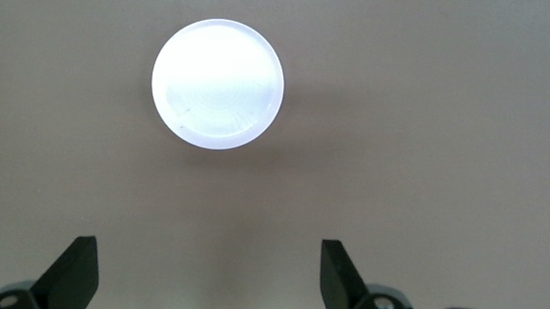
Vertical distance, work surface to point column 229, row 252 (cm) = 0
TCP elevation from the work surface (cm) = 40
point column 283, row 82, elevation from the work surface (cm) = 2
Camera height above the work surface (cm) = 55
